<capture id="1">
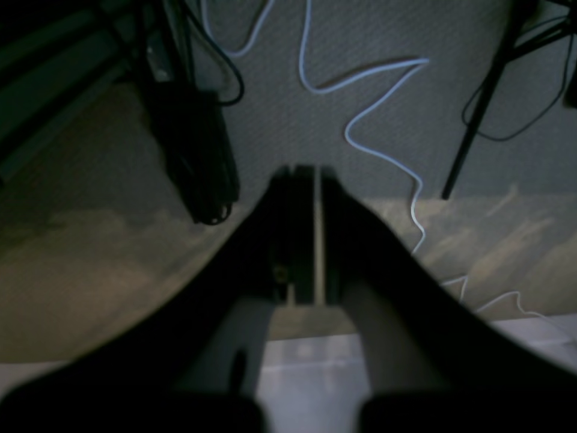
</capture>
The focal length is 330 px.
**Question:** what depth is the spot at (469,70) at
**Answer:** About 55 centimetres

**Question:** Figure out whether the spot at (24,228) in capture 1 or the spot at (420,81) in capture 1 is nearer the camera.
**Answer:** The spot at (420,81) in capture 1

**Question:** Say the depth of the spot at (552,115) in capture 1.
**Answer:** About 62 centimetres

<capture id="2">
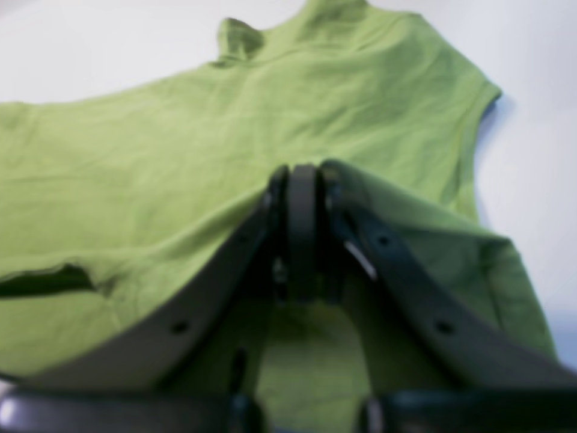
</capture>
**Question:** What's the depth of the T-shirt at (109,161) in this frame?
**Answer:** About 31 centimetres

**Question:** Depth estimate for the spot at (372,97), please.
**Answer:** About 25 centimetres

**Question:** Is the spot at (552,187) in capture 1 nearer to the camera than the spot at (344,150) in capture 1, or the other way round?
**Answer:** The spot at (344,150) in capture 1

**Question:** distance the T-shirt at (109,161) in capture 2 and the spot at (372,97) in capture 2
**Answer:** About 24 centimetres

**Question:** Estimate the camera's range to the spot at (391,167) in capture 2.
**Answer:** About 23 centimetres

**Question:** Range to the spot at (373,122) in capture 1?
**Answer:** About 60 centimetres

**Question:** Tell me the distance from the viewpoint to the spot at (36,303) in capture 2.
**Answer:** About 27 centimetres

